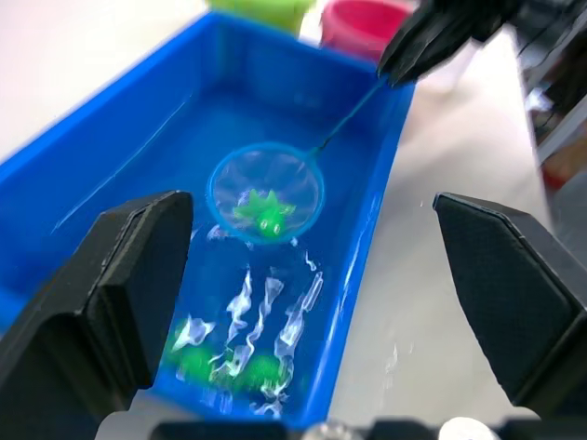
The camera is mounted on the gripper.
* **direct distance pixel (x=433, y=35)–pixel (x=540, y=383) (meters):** 0.220
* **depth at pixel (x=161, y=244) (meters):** 0.073
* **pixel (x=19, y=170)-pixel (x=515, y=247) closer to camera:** pixel (x=515, y=247)
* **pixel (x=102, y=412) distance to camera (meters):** 0.064
